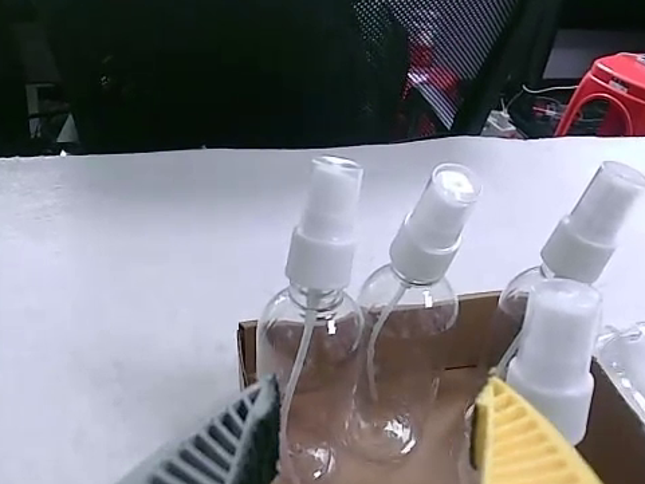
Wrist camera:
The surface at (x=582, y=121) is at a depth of 178.7 cm.
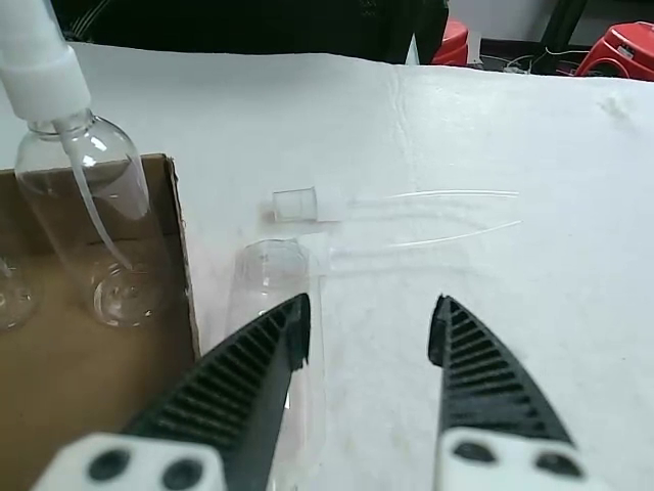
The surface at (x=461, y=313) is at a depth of 11.7 cm.
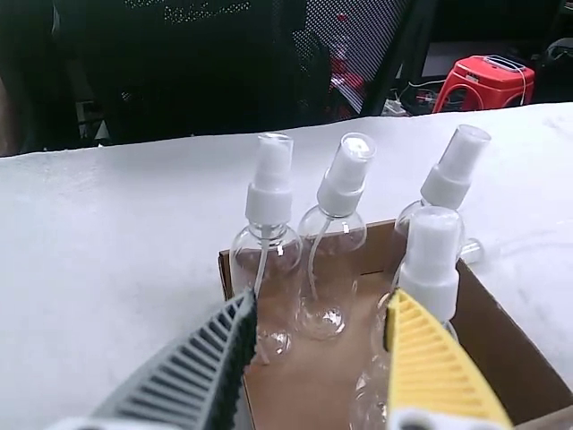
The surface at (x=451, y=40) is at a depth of 212.9 cm.
